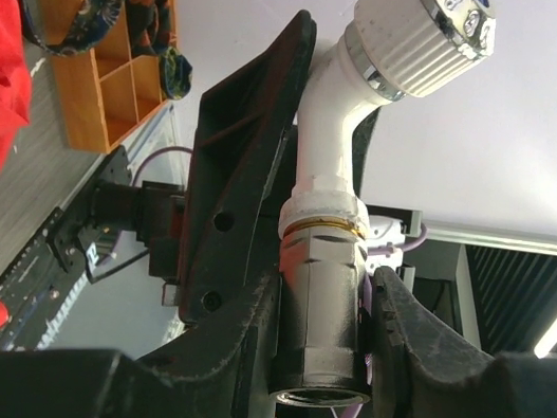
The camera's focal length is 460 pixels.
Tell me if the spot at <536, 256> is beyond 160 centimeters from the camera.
yes
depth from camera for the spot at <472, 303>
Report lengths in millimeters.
about 4429 millimeters
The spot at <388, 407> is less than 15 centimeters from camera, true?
yes
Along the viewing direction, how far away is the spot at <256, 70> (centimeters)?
about 18.6 centimeters
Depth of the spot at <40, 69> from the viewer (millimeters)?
about 513 millimeters
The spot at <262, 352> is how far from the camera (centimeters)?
about 9.2 centimeters
